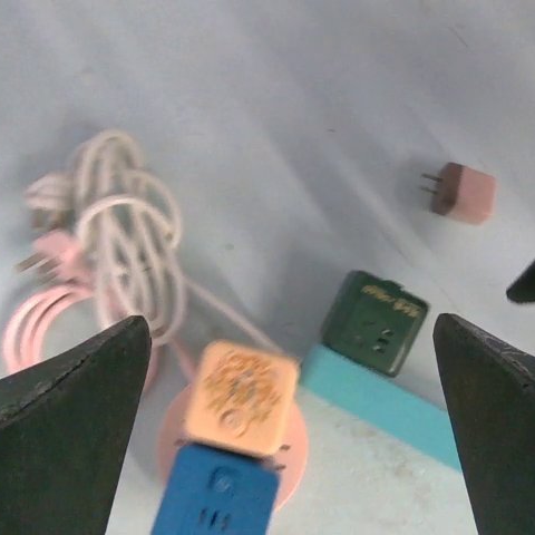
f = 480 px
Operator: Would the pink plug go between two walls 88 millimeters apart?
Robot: yes
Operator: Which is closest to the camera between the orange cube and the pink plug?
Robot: the orange cube
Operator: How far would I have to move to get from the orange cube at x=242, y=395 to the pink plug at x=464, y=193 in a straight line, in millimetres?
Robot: 251 millimeters
